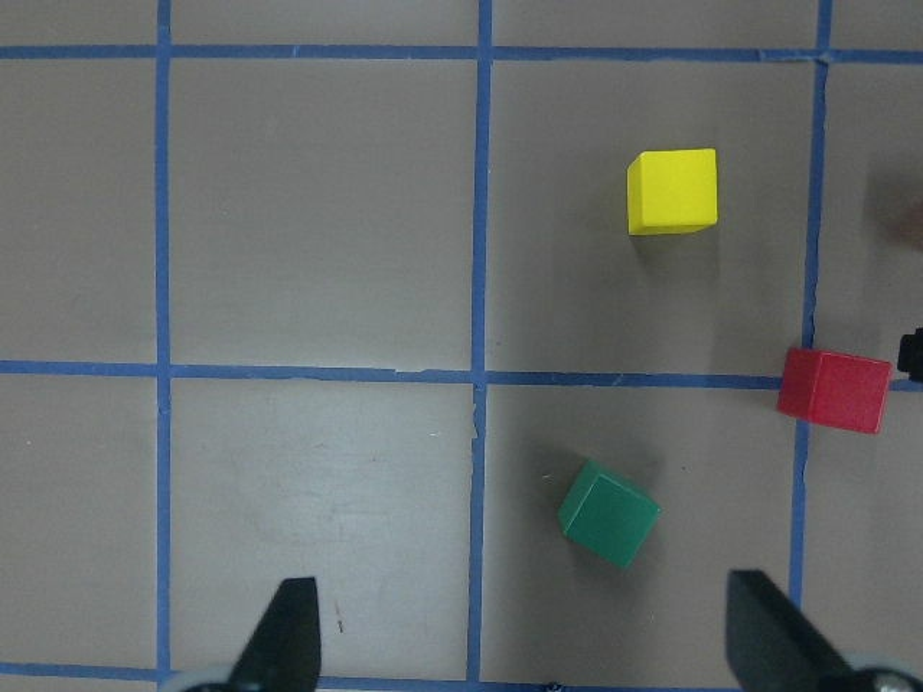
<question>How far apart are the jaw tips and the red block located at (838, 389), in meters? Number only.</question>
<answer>0.367</answer>
